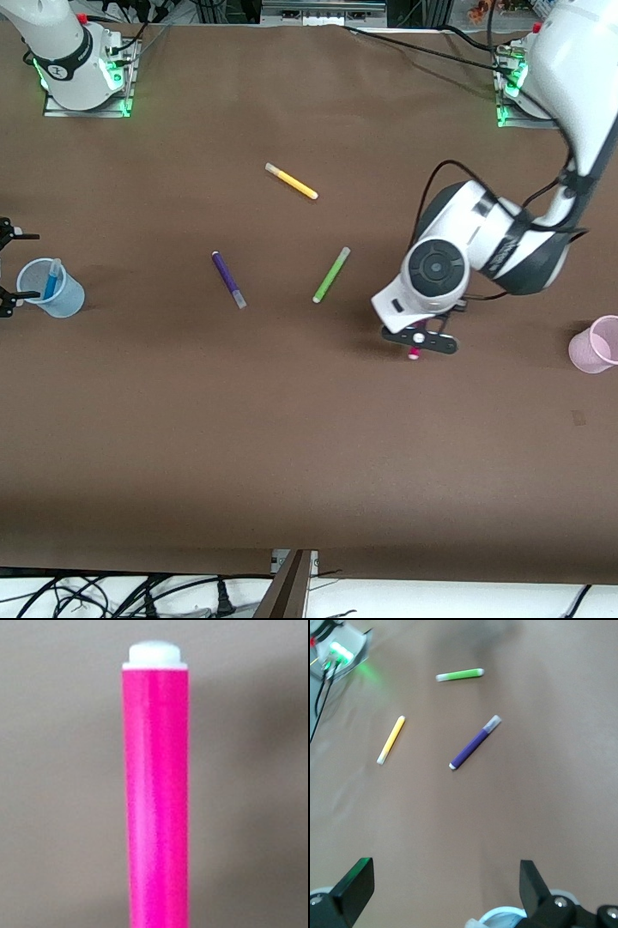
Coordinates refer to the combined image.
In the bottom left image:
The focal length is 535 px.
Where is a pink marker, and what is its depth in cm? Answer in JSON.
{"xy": [158, 844], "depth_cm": 12.9}
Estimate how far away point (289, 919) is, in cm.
23.8
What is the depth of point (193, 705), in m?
0.21
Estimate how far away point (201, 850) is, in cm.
23.0
